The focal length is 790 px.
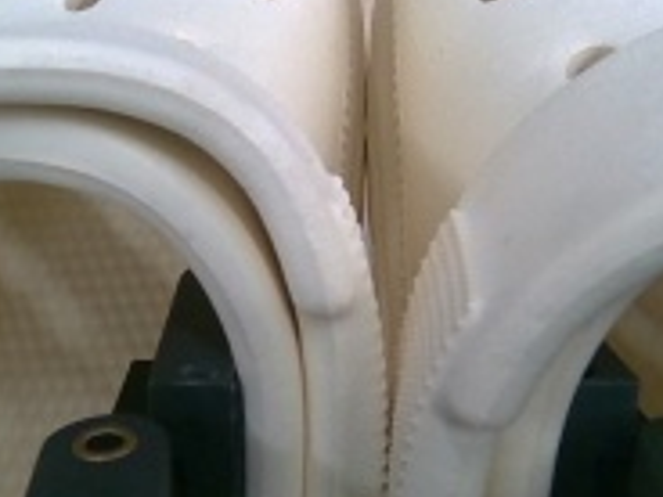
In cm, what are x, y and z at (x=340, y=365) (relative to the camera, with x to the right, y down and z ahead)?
(0.1, 1.1, 7.7)

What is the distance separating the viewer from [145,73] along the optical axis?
0.072 meters

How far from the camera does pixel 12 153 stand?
2.89 inches

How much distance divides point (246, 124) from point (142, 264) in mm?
103

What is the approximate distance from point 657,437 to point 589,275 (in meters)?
0.021

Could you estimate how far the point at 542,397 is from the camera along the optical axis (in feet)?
0.237

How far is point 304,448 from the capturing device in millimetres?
79

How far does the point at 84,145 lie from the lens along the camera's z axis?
2.90 inches

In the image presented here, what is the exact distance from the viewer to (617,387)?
0.251ft

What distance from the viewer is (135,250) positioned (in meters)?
0.170

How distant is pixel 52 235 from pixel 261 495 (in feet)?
0.365

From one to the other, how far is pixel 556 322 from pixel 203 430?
3.5 cm

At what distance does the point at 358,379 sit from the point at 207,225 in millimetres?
21

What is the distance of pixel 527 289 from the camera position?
2.61 inches

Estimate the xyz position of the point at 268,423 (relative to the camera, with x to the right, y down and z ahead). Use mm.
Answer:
(-6, 17, 77)

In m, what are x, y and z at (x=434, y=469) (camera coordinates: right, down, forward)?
(0.009, 0.020, 0.071)

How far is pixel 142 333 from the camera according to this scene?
16.8 cm
